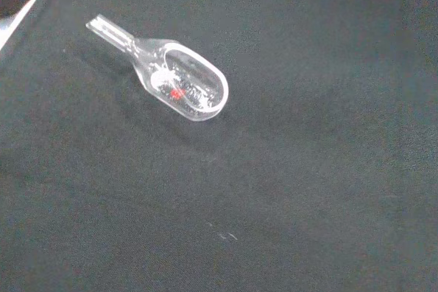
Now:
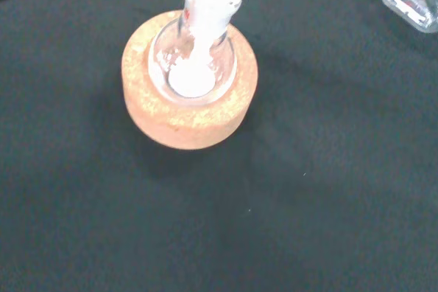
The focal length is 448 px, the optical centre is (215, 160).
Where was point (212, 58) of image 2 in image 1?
out of view
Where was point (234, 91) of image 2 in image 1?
out of view
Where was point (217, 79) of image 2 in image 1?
out of view
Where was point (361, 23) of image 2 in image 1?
[118, 117]
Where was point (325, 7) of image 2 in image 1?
[75, 100]
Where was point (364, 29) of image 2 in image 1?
[122, 122]
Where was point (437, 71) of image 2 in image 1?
[208, 166]
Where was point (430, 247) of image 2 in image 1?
out of view
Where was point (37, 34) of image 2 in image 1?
out of view
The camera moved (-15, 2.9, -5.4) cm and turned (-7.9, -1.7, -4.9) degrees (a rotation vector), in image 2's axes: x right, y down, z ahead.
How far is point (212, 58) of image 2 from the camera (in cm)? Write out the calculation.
In image 1: out of view, so can't triangulate
Estimated depth ≈ 23.8 cm
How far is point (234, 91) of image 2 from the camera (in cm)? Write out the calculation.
In image 1: out of view, so can't triangulate
Estimated depth ≈ 25.2 cm
